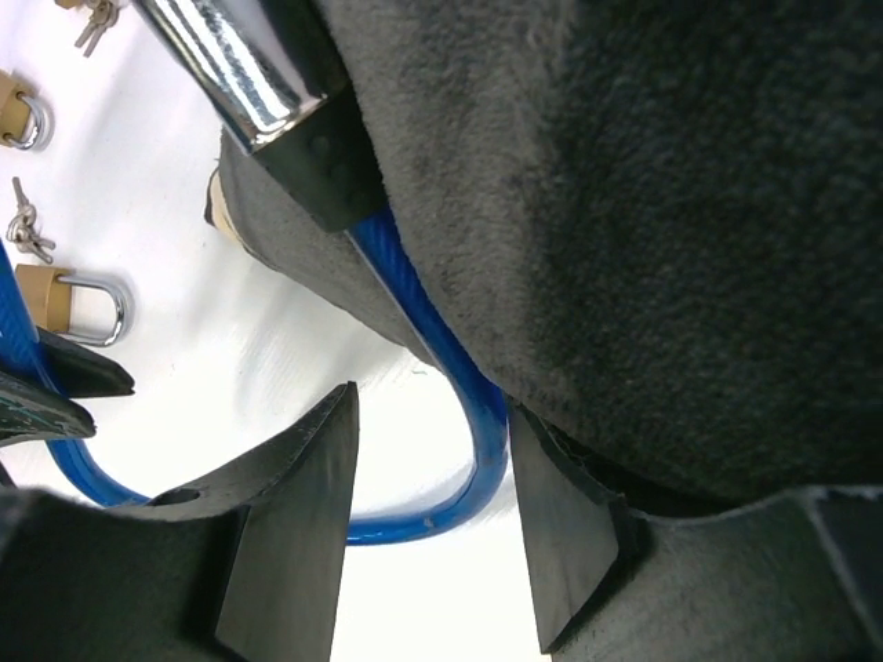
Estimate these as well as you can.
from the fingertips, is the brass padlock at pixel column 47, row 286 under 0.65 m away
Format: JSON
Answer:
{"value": true}
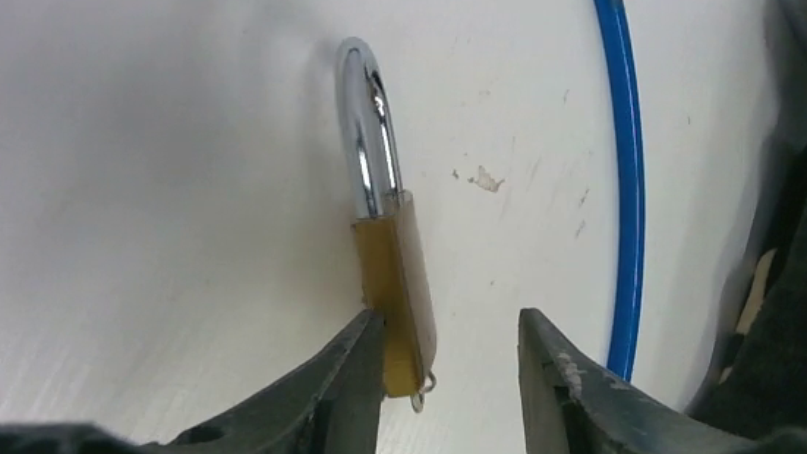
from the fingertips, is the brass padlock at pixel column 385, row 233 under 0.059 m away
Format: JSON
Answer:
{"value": true}
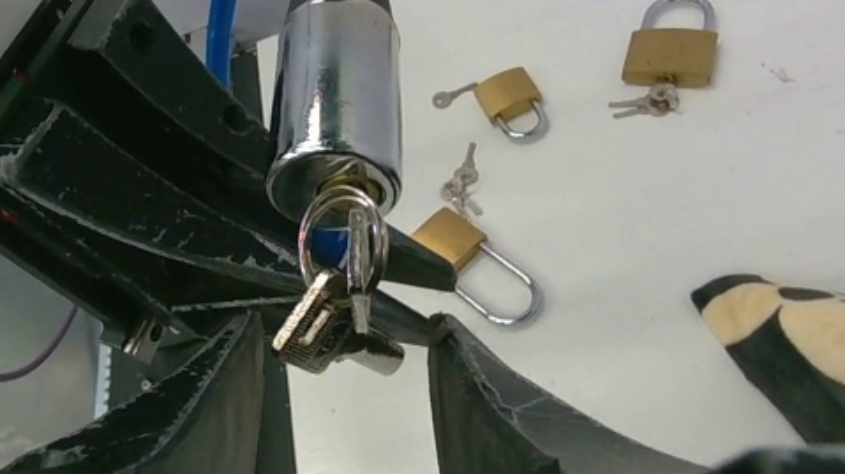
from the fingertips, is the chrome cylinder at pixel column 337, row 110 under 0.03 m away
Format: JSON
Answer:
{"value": false}
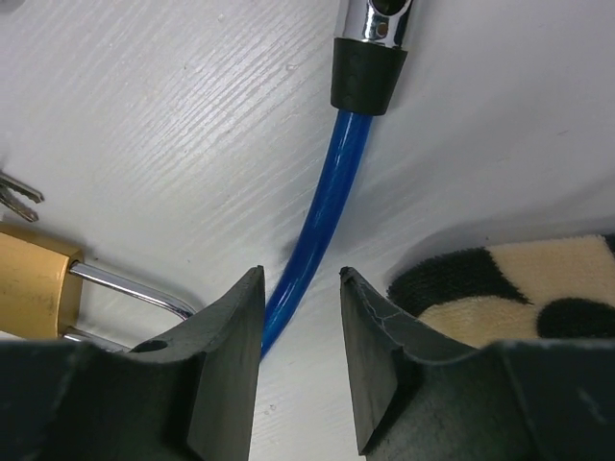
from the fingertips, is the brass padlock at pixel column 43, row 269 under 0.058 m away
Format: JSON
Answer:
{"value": false}
